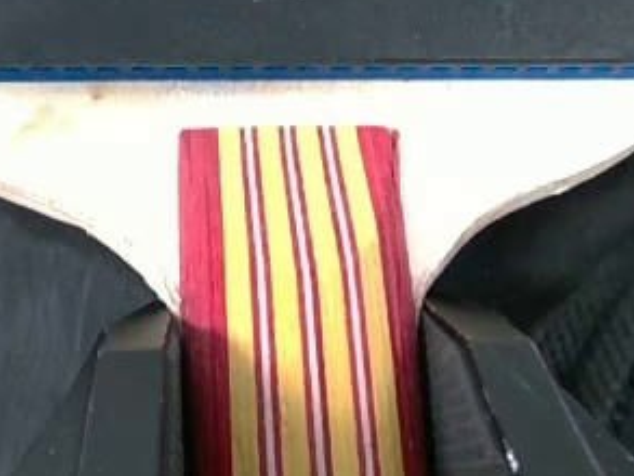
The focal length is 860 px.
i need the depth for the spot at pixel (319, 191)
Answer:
Around 9.4 cm.
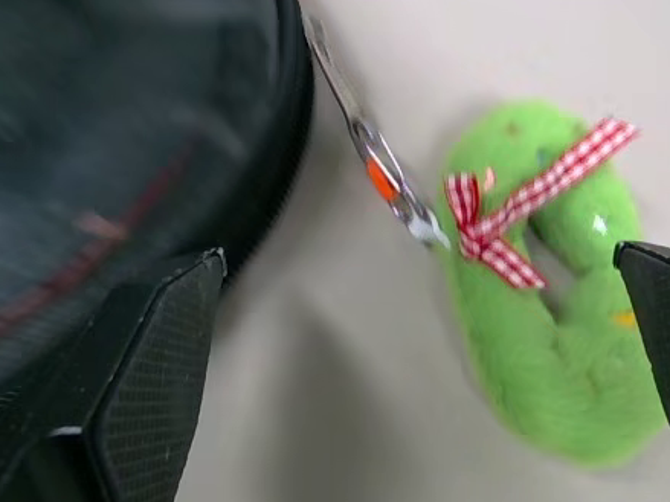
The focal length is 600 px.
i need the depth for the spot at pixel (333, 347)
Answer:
Around 14.4 cm.
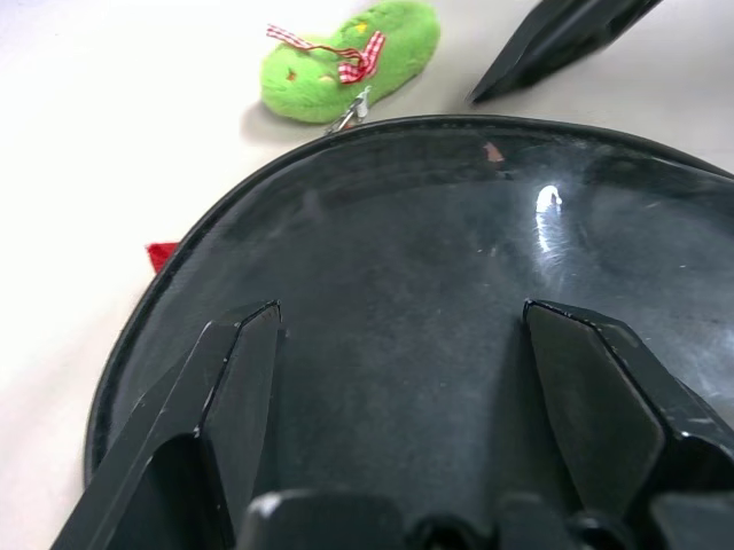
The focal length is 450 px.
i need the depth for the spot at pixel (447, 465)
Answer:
Around 9.2 cm.
